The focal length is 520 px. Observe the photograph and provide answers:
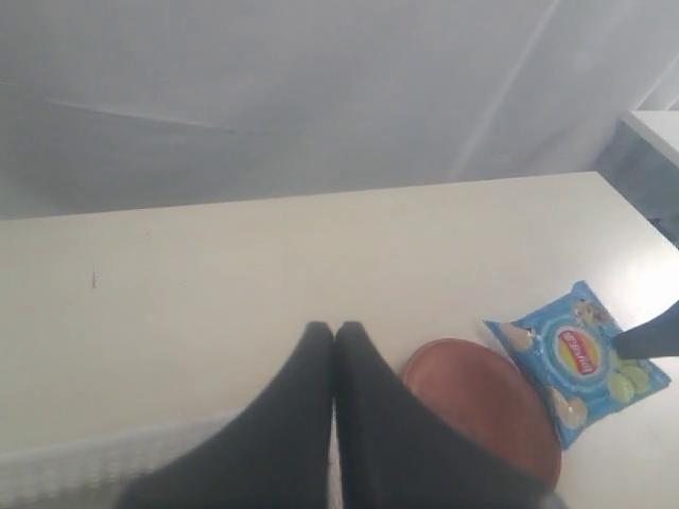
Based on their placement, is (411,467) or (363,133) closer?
(411,467)

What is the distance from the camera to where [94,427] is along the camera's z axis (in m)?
0.363

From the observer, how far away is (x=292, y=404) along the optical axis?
7.9 centimetres

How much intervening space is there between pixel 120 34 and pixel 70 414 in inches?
19.62

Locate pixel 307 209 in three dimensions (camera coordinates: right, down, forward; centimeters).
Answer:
(-3.6, -2.5, 60.7)

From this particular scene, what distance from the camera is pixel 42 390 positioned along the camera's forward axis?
368 mm

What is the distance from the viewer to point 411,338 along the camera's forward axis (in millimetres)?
514

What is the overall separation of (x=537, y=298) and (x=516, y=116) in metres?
0.625

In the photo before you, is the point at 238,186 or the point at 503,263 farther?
the point at 238,186

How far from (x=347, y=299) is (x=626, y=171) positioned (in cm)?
120.6

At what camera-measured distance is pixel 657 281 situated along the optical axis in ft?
2.483

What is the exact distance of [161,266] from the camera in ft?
1.570

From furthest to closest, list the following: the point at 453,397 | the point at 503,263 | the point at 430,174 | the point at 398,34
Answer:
the point at 430,174 > the point at 398,34 > the point at 503,263 > the point at 453,397

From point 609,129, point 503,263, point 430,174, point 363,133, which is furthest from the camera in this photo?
point 609,129

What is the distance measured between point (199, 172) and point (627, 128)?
1100 mm

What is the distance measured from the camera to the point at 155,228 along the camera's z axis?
510 millimetres

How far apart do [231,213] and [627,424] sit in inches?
18.22

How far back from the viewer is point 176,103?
77.6cm

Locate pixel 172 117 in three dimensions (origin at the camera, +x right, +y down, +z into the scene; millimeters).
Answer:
(-249, -171, 788)

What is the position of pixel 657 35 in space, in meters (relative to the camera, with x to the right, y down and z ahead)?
(0.702, -0.431, 1.160)

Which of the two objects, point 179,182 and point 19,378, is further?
point 179,182

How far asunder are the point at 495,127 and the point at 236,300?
0.843 metres

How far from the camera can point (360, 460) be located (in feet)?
0.210
